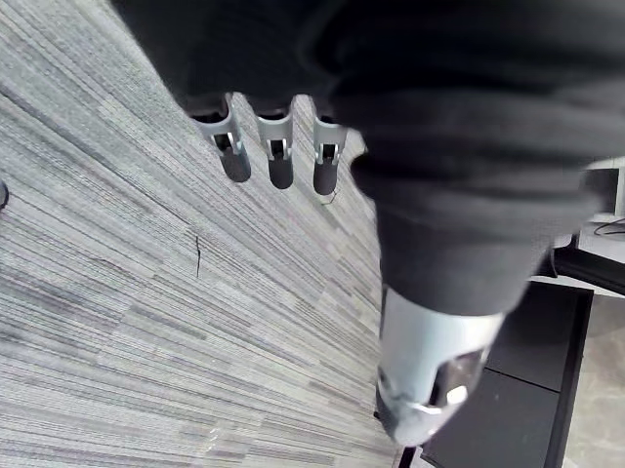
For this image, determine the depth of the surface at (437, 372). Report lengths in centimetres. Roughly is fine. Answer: Somewhere near 9 centimetres.
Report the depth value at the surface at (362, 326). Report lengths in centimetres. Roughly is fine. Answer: Approximately 112 centimetres.
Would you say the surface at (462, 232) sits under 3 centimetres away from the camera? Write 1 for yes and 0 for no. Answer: 0
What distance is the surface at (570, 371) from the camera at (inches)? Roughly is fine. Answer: It's about 35 inches away.
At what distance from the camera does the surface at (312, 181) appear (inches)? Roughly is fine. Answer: Its depth is about 34 inches.
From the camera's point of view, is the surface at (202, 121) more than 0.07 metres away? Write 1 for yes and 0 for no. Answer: 1
